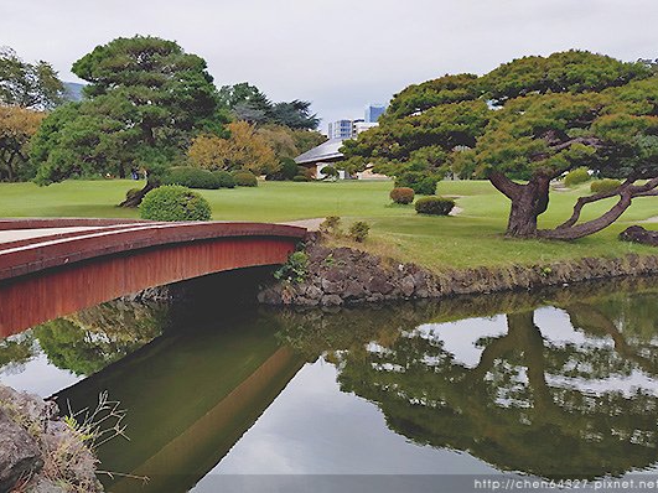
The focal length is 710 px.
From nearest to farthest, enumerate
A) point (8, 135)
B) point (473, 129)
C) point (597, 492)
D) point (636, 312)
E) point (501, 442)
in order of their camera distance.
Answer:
point (597, 492), point (501, 442), point (636, 312), point (473, 129), point (8, 135)

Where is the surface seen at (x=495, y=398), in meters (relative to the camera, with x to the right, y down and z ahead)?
(2.52, 2.30, 10.80)

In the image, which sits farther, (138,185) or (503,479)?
(138,185)

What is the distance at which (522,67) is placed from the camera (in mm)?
22568

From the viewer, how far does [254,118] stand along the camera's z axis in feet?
239

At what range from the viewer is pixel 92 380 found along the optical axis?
11.4 m

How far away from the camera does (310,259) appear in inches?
704

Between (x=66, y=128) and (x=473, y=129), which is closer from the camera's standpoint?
(x=473, y=129)

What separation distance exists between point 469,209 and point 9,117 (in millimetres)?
27440

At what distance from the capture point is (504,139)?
20.3 meters

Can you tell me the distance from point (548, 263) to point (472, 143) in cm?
449

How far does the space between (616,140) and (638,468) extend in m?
13.7

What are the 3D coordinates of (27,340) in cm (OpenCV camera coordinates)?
(-620, 193, 1464)

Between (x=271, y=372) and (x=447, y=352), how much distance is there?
11.5 feet

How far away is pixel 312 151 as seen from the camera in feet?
219

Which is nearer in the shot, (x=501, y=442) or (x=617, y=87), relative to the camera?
(x=501, y=442)

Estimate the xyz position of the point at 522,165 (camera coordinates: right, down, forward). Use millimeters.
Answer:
(5494, -2307, 20224)

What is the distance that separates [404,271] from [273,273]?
3420 mm

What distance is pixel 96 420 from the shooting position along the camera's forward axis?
9560mm

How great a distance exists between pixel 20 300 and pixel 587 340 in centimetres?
1106

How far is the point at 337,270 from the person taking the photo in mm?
17813

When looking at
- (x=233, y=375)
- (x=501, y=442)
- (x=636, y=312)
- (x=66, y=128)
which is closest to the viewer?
(x=501, y=442)

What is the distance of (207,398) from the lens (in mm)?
10897
